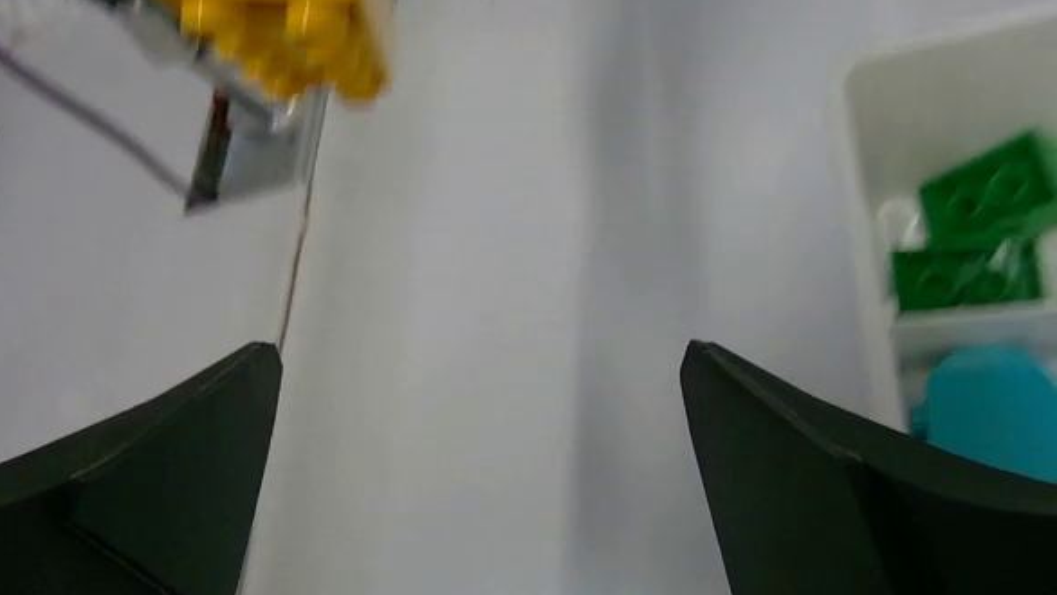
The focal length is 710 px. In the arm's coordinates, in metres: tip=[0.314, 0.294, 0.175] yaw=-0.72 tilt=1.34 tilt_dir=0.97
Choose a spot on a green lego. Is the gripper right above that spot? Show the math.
Green lego: at (998, 197)
Going straight down, the gripper lands at: (695, 486)
Offset right in the picture: about 0.133 m
Offset up in the picture: about 0.089 m
Picture right, in the arm's axes = (cos(yaw), sin(yaw)) = (cos(-0.72), sin(-0.72)) = (0.752, -0.659)
Picture up, in the arm's axes = (-sin(yaw), cos(yaw)) = (0.659, 0.752)
Move = offset right * picture right + offset up * picture up = 0.133 * (0.752, -0.659) + 0.089 * (0.659, 0.752) = (0.159, -0.021) m
Target = tip + move = (0.314, 0.294) + (0.159, -0.021) = (0.473, 0.273) m
Distance to move = sqrt(0.159^2 + (-0.021)^2) = 0.160 m
Lined up (within 0.02 m)? 0.160 >= 0.02, so no
